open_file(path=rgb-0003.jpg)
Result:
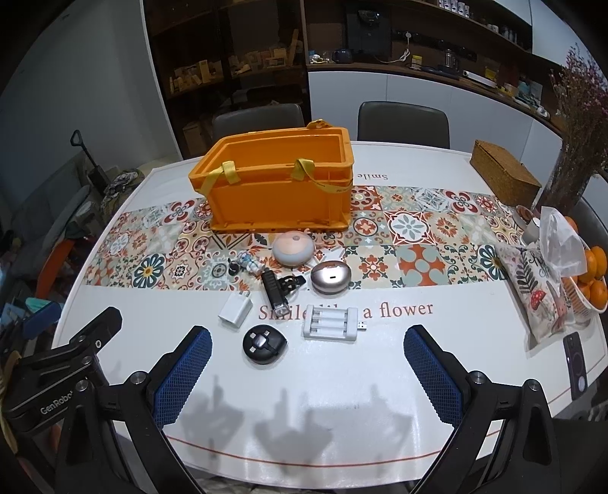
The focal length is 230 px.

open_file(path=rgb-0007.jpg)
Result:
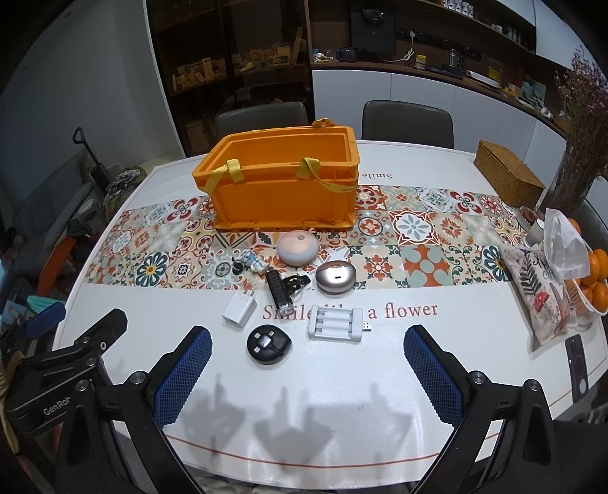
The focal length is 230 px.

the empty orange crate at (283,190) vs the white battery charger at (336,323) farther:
the empty orange crate
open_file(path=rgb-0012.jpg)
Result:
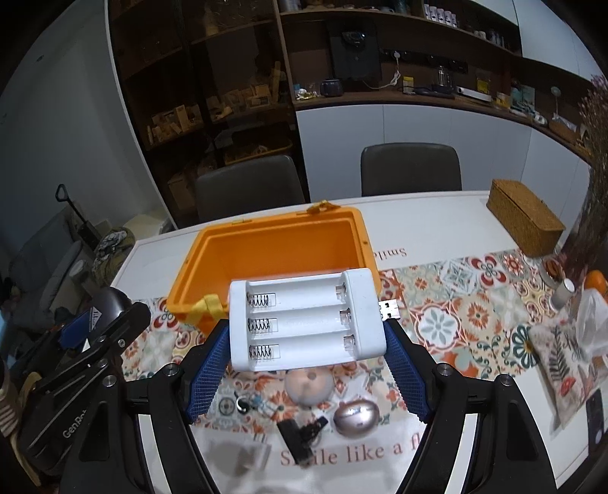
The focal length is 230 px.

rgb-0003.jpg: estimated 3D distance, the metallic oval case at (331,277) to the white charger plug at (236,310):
15 centimeters
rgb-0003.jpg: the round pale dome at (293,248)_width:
7 centimeters
